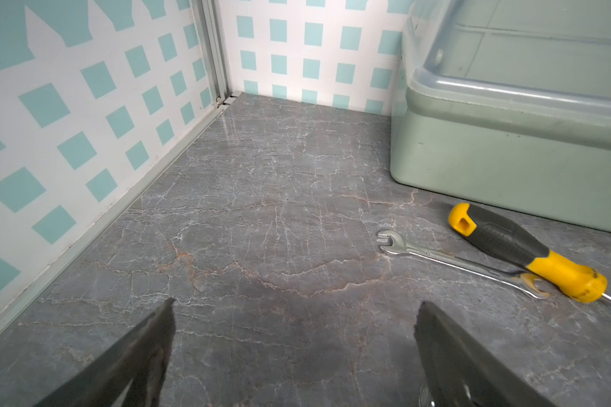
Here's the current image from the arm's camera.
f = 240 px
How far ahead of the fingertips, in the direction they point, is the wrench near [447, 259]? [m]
0.096 m.

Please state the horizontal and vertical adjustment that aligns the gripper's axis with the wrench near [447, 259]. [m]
Right 0.134 m / down 0.057 m.

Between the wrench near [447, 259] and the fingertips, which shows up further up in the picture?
The wrench near [447, 259].

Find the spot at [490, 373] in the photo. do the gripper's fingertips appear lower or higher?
Higher.

